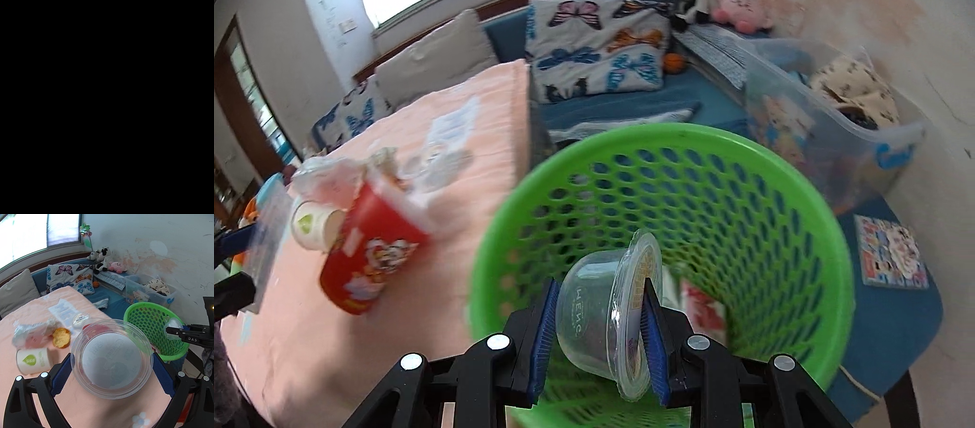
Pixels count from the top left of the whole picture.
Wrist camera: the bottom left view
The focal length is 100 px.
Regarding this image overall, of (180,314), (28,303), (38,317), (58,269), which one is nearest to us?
(38,317)

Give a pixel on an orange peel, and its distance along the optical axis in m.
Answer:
[61,337], 0.267 m

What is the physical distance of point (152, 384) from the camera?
0.18 meters

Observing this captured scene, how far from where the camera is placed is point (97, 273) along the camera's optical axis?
123.7 centimetres

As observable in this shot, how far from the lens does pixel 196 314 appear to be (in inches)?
25.59

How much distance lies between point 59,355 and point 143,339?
217 millimetres

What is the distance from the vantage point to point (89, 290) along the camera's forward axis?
1093 mm

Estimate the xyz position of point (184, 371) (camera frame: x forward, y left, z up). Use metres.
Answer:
(0.756, -0.834, -0.539)

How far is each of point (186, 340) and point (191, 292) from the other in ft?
2.58

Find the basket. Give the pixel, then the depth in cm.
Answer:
(145, 321), 46.4 cm

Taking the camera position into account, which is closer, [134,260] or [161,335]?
[161,335]

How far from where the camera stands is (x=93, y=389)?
0.10 m

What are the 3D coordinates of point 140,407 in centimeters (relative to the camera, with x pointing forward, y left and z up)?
(14.2, -6.7, -17.8)

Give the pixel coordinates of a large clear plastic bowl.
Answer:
[112,357]

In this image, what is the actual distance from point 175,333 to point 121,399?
0.20 meters

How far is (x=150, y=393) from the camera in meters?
0.17

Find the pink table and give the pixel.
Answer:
(5,378)

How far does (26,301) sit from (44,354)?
1.02 m

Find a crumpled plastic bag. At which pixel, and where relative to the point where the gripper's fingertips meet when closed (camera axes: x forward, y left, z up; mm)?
(30, 332), offset (46, 176, 18)

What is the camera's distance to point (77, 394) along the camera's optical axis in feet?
0.55

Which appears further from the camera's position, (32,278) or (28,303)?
(32,278)

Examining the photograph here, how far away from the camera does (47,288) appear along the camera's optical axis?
1.00 meters

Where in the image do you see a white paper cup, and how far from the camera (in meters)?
[33, 360], 0.162 meters
